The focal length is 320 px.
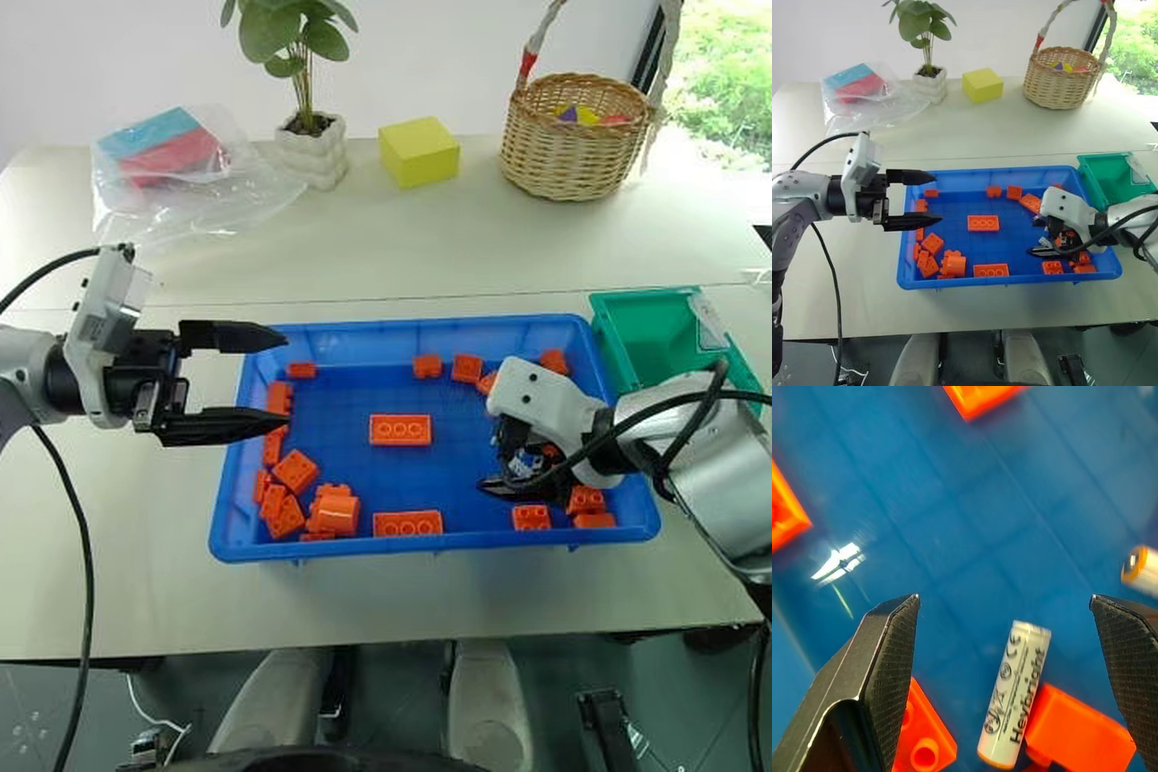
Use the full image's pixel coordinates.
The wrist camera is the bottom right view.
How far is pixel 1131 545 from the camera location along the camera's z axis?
0.132 m

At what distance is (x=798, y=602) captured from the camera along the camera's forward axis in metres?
0.126

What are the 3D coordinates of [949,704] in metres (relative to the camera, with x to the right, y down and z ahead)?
(-0.006, 0.049, 0.124)

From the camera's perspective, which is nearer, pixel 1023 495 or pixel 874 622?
pixel 874 622

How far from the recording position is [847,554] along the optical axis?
0.130m

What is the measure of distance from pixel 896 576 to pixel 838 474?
0.051 metres

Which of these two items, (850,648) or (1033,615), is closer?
(850,648)

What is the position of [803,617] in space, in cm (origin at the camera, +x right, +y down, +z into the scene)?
(-6.5, 1.5, 12.5)

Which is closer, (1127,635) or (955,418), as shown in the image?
(1127,635)

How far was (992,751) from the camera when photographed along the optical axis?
0.363 ft

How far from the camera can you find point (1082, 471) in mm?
136

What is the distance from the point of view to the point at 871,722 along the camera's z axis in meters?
0.061

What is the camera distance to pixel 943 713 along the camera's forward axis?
0.123 metres

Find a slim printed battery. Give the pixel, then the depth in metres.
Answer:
(1015, 704), 0.112 metres

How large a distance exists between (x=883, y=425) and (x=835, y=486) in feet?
0.112

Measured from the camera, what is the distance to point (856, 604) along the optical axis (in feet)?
0.418

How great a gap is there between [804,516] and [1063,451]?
0.109m

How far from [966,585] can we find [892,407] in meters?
0.085
